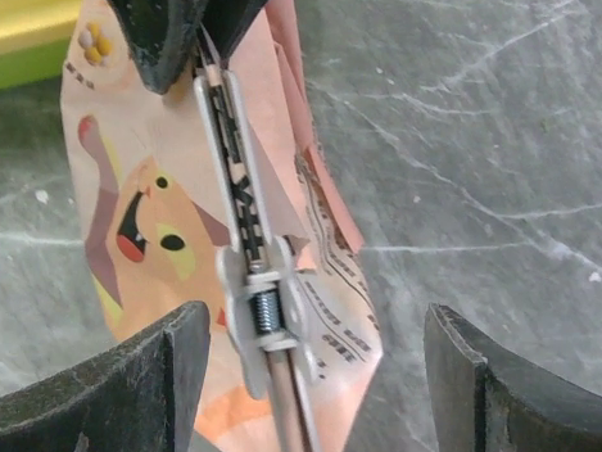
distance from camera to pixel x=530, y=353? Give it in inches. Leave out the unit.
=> 14.0
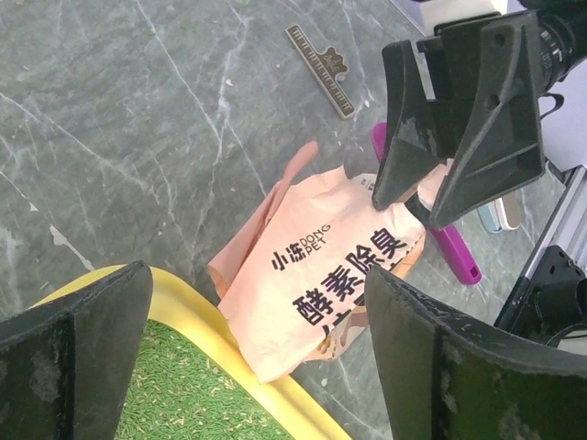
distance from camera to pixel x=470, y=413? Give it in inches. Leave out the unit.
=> 2.8
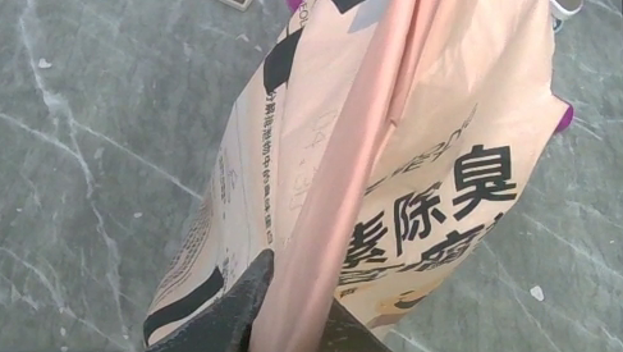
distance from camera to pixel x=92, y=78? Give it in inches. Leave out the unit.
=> 16.0
